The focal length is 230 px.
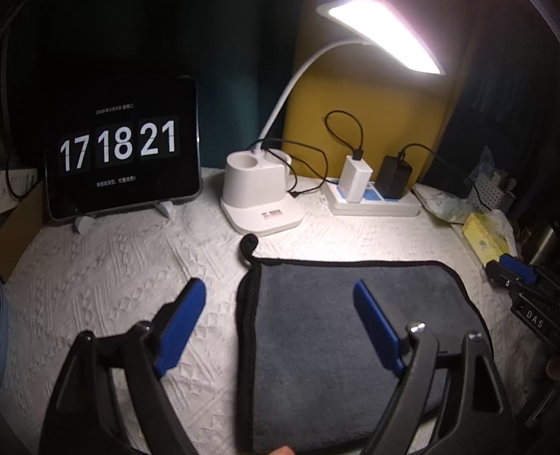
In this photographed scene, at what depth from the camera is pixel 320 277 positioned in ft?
0.78

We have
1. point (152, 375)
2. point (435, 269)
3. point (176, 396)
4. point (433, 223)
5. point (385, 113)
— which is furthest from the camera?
point (433, 223)

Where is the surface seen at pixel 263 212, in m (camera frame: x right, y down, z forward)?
(-0.022, -0.020, 0.303)

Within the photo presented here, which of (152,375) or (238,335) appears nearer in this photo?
(152,375)

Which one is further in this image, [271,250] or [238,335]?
[271,250]

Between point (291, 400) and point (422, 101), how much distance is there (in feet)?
1.39

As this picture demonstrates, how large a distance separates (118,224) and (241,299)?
200 mm

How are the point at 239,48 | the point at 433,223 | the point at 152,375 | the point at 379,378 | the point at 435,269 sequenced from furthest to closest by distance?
the point at 433,223
the point at 435,269
the point at 239,48
the point at 379,378
the point at 152,375

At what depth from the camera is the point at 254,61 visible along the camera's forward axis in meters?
0.26

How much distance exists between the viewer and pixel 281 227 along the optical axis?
0.29 meters

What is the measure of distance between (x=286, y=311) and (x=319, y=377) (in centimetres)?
7.0

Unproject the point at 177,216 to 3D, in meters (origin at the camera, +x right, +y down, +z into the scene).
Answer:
(-0.139, -0.014, 0.280)

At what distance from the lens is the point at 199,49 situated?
227mm

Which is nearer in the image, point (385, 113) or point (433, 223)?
point (385, 113)

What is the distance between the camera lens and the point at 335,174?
390mm

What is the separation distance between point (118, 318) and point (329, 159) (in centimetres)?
38.1

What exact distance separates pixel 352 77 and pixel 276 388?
380mm

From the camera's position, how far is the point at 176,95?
0.822 feet

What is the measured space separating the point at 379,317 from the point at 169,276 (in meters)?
0.20

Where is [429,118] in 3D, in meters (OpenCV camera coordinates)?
(0.257, -0.184, 0.286)

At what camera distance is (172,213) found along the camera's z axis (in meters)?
0.28

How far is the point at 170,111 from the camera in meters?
0.25

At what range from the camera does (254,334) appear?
169 mm
